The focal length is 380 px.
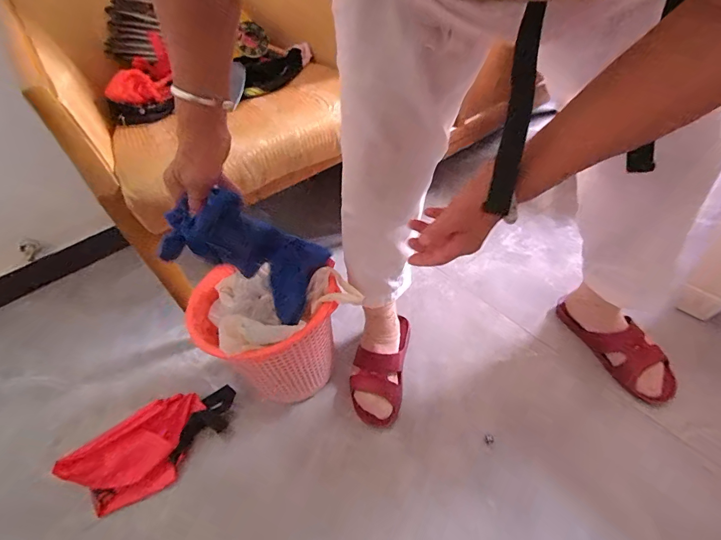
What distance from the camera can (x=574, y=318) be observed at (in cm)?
77.9

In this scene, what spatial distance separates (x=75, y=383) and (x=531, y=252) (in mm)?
1150

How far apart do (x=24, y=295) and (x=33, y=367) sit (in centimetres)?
28.9

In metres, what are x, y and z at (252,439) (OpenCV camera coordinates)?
(-0.206, 0.323, 0.724)

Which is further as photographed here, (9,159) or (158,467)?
(9,159)

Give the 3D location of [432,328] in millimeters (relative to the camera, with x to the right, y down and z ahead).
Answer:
(165, 136, 876)

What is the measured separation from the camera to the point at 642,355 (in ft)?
2.318

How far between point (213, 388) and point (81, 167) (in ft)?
1.603

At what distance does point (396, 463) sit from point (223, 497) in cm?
30.9

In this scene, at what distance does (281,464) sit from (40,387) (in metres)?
0.603

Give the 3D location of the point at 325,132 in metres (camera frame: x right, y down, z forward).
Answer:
(-0.071, -0.277, 0.766)

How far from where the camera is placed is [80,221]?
3.892 ft

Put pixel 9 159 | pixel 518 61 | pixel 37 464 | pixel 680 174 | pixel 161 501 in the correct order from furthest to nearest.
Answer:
pixel 9 159 > pixel 37 464 > pixel 161 501 > pixel 680 174 > pixel 518 61

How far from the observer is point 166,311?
0.990 m

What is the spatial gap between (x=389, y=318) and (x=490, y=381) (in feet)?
0.792

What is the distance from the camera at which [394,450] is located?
69.2 cm

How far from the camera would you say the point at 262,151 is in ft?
2.332

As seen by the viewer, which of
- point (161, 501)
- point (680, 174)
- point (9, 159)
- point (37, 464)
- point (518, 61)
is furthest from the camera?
point (9, 159)

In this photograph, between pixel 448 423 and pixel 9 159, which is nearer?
pixel 448 423

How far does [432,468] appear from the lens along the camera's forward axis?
2.158 ft

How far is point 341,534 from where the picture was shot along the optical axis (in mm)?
612

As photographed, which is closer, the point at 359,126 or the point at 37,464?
the point at 359,126

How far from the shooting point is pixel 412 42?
1.429 ft
